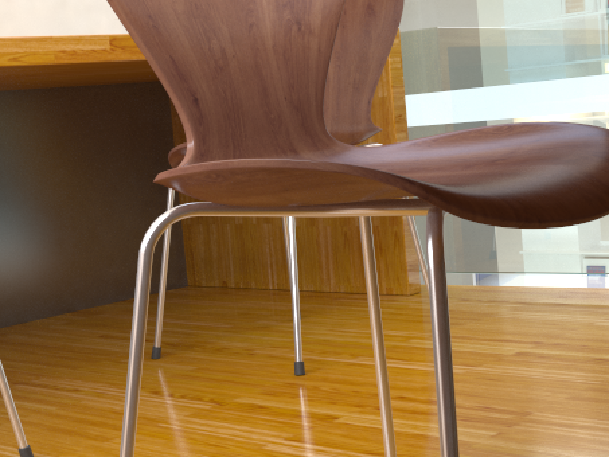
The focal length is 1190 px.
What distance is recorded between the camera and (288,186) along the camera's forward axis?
86 cm

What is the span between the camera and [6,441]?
170 centimetres

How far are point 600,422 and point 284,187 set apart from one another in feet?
2.85

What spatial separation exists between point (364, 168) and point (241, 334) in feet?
5.41

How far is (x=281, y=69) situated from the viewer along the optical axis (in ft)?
3.72

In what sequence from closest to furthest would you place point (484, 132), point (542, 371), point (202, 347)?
point (484, 132) → point (542, 371) → point (202, 347)

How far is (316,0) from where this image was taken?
1.18 m

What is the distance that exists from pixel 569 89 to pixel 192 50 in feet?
5.55

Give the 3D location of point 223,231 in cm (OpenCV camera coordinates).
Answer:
(-21, 1, 310)

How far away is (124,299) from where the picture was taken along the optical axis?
120 inches

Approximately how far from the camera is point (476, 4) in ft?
8.85

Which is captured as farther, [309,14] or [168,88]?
[309,14]

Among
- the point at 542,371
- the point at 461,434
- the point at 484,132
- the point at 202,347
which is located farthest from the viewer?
the point at 202,347

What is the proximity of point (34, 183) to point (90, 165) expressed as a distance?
18 centimetres

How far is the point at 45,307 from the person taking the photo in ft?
9.37

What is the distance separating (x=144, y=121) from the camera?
3.10 metres

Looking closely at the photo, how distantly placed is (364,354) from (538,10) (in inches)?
36.5

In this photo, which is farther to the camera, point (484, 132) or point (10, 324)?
point (10, 324)

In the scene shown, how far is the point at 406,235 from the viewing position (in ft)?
8.98

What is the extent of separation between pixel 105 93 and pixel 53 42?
1018 millimetres

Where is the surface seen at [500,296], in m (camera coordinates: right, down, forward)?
(0.42, 0.15, 2.64)

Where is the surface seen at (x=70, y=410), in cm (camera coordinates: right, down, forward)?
(-37, 29, 187)

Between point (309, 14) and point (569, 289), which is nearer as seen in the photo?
point (309, 14)
